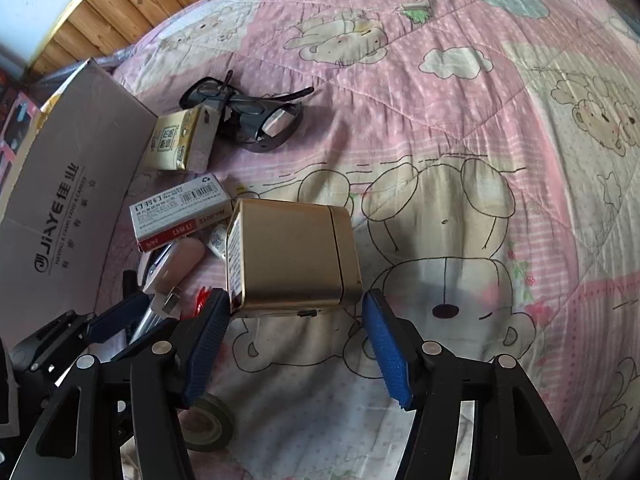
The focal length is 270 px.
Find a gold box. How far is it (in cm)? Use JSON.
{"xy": [291, 260], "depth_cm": 10.8}
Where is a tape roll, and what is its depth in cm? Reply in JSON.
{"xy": [207, 422], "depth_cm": 12.9}
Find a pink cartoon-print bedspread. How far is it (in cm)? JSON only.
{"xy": [479, 109], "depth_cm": 14.6}
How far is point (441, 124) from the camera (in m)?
0.154
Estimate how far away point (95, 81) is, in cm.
19.3
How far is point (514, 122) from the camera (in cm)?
13.3
